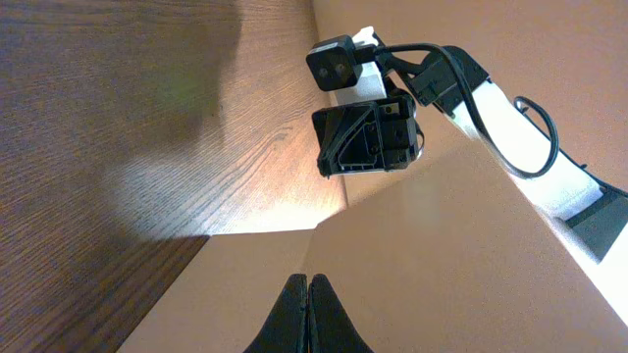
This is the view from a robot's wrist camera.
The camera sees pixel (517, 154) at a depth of 35.9 centimetres.
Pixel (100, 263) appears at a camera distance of 18.2 centimetres.
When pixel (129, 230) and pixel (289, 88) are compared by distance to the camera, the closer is pixel (129, 230).
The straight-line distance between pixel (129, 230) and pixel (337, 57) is 21.9 centimetres.
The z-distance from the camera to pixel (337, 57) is 29.1 centimetres.
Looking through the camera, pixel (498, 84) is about 78.5 centimetres away.
